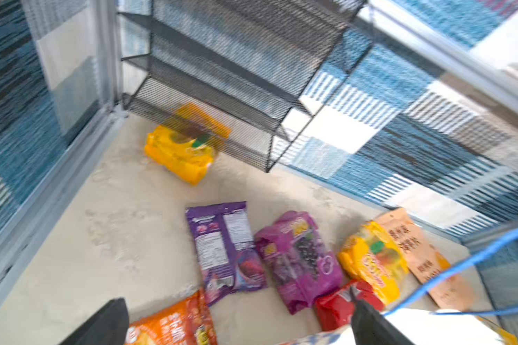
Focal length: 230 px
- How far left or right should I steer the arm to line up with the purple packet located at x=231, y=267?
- 8mm to the left.
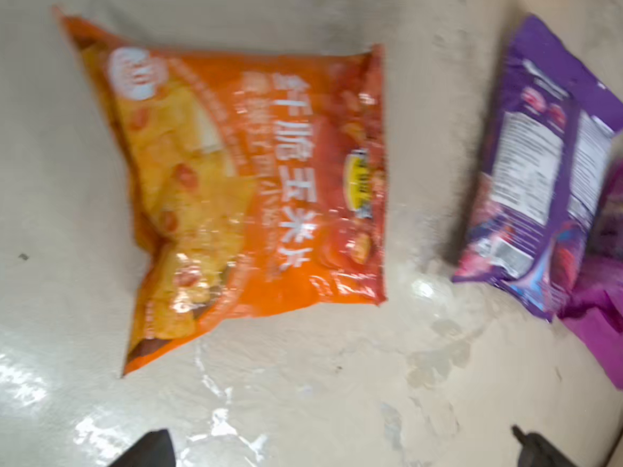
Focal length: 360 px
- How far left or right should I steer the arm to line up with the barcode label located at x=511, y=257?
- 115mm to the right.
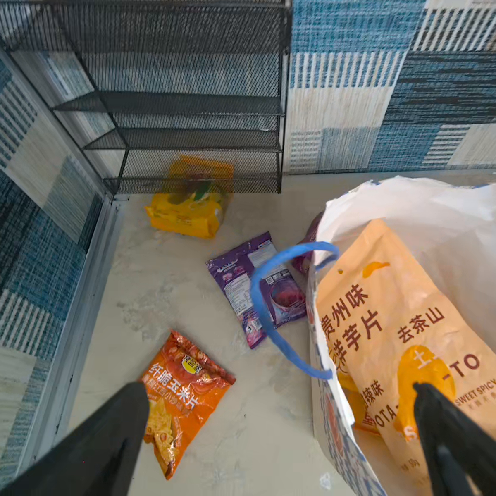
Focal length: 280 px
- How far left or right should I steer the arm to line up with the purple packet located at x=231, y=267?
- 81mm to the left.
